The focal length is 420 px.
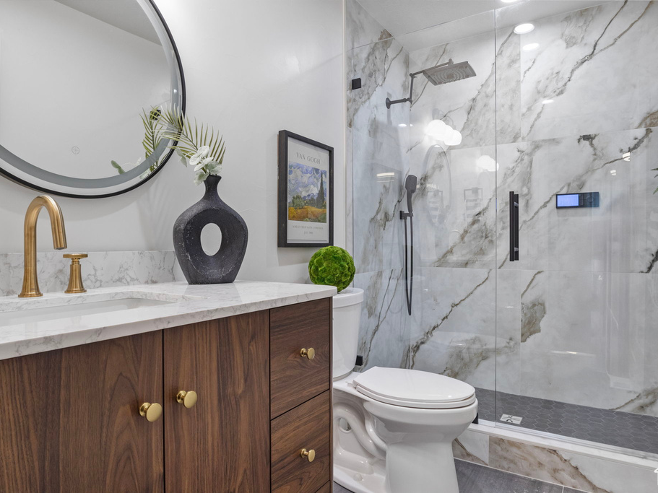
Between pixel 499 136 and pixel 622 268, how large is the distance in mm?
891

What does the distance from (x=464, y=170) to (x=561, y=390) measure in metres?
1.26

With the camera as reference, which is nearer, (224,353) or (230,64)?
(224,353)

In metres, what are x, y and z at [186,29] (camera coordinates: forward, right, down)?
(1.41, -0.48, -0.74)

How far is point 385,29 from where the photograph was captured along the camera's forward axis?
9.11 feet

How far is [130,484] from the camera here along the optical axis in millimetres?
647

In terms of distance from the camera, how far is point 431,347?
2.39 metres

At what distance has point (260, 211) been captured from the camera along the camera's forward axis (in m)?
1.76

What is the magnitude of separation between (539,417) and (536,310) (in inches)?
21.4

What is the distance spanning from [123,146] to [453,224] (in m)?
1.72

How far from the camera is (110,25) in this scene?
1.17 m

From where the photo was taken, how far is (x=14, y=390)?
1.70 feet

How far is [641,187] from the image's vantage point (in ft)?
6.66

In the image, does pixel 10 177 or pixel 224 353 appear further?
pixel 10 177

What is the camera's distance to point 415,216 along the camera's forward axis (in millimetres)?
2403

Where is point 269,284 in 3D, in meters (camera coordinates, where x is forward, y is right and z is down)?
(1.30, -0.19, 0.12)

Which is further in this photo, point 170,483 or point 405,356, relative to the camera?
point 405,356

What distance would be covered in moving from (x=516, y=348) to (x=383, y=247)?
0.89 metres

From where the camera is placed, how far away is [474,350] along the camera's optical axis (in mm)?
2313

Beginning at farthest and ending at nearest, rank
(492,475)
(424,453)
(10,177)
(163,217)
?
(492,475) → (424,453) → (163,217) → (10,177)

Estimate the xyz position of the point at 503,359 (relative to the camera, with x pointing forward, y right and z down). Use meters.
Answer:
(2.29, 0.94, 0.61)

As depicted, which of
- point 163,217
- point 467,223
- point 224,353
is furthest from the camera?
point 467,223

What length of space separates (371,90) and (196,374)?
211 centimetres
